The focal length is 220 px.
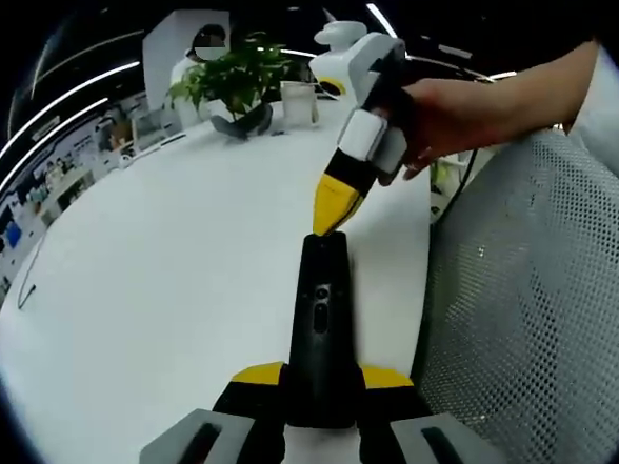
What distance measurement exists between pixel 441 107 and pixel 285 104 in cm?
51.3

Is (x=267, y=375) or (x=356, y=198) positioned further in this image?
(x=356, y=198)

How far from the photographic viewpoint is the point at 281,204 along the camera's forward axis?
26.9 centimetres

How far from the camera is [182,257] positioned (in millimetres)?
208

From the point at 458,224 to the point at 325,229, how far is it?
12.2 cm

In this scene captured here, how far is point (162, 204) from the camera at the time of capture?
307mm

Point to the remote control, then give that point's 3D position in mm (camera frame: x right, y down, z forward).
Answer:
(319, 329), at (5, 53, 113)

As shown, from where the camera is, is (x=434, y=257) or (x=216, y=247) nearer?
(x=434, y=257)

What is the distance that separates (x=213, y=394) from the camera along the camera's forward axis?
0.106m

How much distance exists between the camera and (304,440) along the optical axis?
83 mm

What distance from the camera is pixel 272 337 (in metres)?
0.140

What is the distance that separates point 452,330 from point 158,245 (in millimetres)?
307

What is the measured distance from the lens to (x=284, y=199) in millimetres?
279

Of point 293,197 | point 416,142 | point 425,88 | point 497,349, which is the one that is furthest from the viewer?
point 293,197

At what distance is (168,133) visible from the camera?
2.140 metres

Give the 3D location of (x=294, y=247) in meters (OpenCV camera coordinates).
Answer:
(-0.014, 0.015, 0.209)

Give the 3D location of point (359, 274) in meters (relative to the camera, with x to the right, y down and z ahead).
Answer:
(0.041, 0.034, 0.177)

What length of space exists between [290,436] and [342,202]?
0.153 m
